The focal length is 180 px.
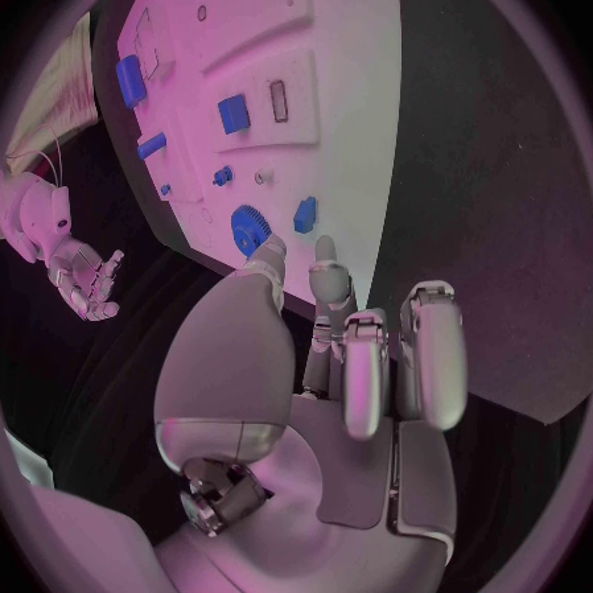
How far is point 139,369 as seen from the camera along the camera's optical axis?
1.874ft

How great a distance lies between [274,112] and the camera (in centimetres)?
10.8

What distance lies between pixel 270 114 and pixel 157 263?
111.2 cm

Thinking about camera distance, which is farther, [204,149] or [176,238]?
[176,238]

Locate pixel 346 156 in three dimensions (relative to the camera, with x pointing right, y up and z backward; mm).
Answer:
(36, 80, -112)

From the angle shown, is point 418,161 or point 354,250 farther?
point 354,250

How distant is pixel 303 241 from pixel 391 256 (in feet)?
0.303

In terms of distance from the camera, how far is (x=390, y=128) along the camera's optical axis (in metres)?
0.085

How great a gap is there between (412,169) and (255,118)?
0.401 ft

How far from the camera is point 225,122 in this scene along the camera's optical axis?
106mm

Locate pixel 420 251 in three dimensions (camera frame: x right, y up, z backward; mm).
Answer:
(104, 30, -128)

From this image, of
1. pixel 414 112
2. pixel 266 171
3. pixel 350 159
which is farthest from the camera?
pixel 266 171

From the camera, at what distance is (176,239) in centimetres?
42.5

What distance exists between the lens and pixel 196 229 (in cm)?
31.3

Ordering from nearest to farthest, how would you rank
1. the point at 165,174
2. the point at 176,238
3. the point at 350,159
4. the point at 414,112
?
the point at 414,112, the point at 350,159, the point at 165,174, the point at 176,238

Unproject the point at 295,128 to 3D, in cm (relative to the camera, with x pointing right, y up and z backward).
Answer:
(-0.1, 9.8, -11.0)

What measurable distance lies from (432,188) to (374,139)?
48mm

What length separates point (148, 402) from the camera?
49.4 centimetres

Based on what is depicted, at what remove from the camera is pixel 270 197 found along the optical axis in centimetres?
17.5

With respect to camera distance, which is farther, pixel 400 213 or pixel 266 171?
pixel 266 171

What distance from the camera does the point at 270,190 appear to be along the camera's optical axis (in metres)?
0.169

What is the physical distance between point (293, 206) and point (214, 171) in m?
0.111

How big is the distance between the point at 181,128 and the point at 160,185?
14.2cm
